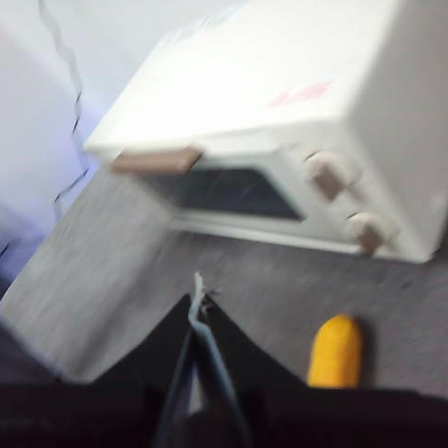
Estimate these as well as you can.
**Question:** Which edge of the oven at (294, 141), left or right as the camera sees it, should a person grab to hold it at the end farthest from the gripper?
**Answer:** right

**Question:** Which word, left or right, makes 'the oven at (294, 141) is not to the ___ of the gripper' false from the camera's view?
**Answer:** right

